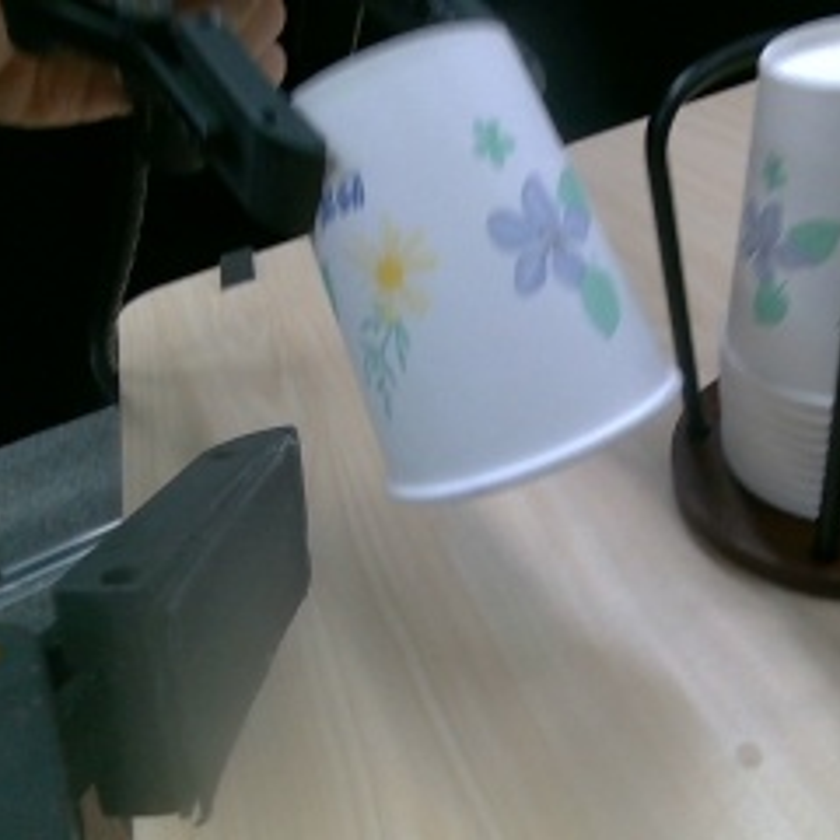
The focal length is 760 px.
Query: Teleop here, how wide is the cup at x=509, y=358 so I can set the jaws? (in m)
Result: 0.056
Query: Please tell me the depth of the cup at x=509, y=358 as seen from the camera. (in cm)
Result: 14.2
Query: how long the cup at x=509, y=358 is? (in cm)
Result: 8.3
